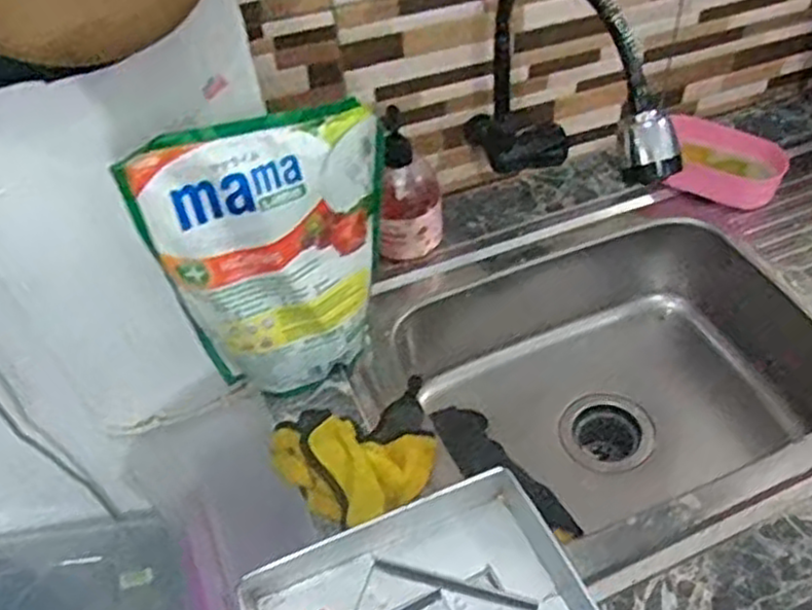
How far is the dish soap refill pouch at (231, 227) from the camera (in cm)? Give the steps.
Opposite edges: (268, 115), (268, 395)
True size ≈ 23.8 cm
Size in the image = 395 - 115 = 280 px
Focal length ≈ 760 px
Depth = focal length × true size / size in the image = 760 × 23.8 / 280 = 64.6 cm
